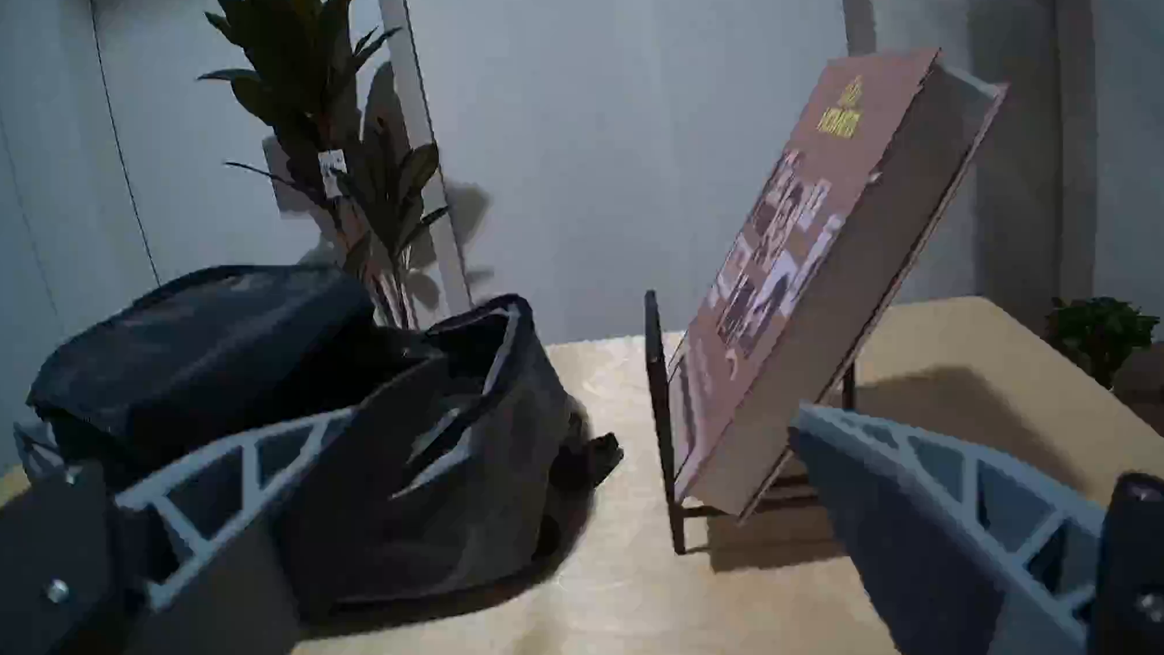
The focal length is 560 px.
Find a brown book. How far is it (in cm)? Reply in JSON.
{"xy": [883, 141], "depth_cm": 25.4}
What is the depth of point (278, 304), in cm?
45.6
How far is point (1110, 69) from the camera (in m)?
1.435
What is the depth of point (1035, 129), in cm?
168.5
